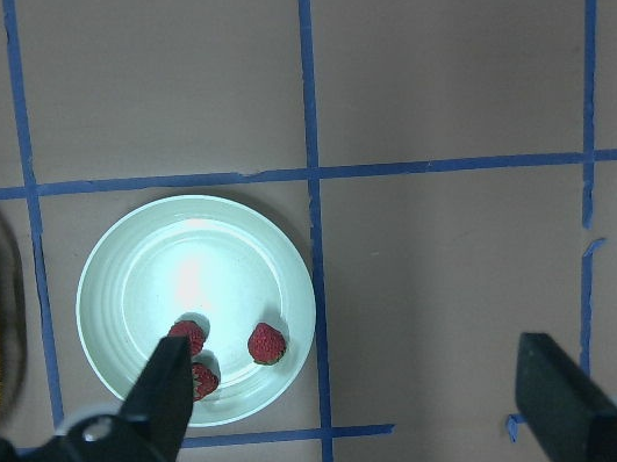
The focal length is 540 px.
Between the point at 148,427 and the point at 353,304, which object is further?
the point at 353,304

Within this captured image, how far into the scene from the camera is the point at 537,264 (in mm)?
477

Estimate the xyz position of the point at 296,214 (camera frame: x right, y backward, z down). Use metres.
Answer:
(-0.010, -0.465, -0.014)

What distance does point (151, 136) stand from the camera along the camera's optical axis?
45.2 cm

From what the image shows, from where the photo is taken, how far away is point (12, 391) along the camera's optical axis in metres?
0.48

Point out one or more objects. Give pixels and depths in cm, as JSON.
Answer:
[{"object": "plate", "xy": [200, 267], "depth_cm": 46.4}]

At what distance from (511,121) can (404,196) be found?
11.1 cm

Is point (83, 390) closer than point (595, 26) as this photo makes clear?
No

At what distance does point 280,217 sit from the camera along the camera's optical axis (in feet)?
1.53

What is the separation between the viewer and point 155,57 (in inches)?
17.39

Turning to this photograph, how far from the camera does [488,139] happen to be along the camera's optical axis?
46.0cm

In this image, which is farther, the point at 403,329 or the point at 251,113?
the point at 403,329

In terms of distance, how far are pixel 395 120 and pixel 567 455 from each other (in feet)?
1.21

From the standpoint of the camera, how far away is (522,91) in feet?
1.49

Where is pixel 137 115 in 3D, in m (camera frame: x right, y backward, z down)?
(-0.141, -0.449, -0.096)

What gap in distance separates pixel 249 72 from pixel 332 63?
0.228 ft

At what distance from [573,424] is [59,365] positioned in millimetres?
464

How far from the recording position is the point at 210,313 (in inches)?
18.55
